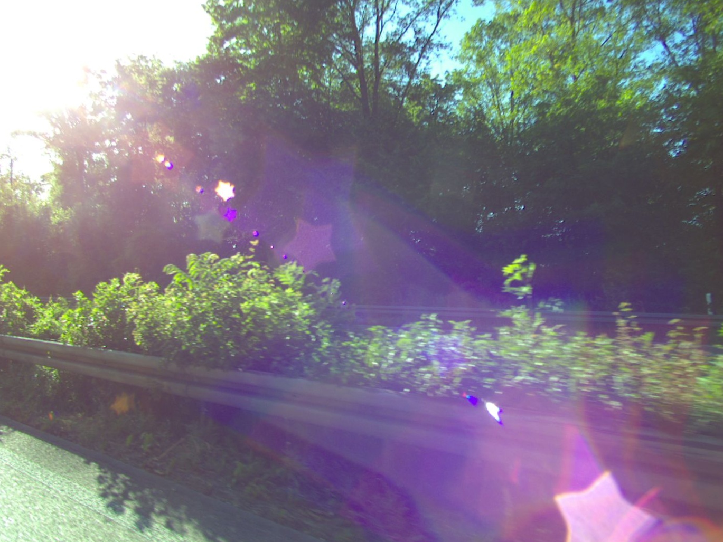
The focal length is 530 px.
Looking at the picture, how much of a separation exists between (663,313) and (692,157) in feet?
15.9

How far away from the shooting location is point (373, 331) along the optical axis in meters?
4.61

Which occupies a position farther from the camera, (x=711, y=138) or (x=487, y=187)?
(x=487, y=187)

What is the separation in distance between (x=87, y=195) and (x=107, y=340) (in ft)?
165

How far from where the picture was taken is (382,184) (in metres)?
21.8

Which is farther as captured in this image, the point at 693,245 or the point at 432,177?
the point at 432,177

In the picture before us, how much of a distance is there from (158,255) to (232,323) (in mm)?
31617

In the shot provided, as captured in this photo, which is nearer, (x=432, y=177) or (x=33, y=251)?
(x=432, y=177)

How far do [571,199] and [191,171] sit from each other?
38.7m

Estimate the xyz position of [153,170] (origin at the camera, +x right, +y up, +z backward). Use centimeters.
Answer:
(-1521, 714, -3727)

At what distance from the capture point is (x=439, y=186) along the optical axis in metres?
20.9

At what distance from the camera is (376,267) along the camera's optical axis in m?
23.2

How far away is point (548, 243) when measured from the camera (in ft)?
70.3

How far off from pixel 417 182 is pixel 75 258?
29261 millimetres

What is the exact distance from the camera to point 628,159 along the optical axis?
1743 centimetres

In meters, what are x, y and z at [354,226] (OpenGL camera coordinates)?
(-0.33, 1.80, -21.99)

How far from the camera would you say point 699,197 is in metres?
20.6

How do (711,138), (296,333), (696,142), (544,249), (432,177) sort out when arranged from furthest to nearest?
(432,177) → (544,249) → (696,142) → (711,138) → (296,333)

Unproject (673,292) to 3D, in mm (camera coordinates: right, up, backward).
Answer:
(10244, -696, -18485)

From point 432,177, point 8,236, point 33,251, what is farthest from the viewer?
point 8,236

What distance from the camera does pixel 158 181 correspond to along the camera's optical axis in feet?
133

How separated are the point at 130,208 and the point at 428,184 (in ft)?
84.0

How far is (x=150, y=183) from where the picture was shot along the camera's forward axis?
3736 cm
